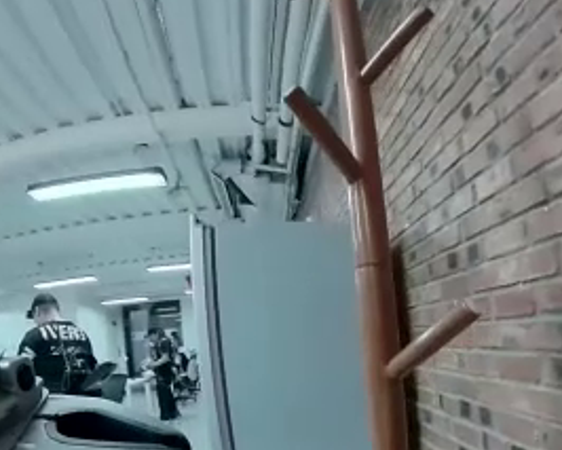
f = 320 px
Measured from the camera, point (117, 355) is 4.71 meters away.
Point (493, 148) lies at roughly 0.53 meters from the camera.
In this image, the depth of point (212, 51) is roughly 2.09 meters.
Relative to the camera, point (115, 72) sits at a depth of 2.16 meters.
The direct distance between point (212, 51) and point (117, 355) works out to 4.58 meters.
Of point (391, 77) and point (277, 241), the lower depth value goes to point (277, 241).
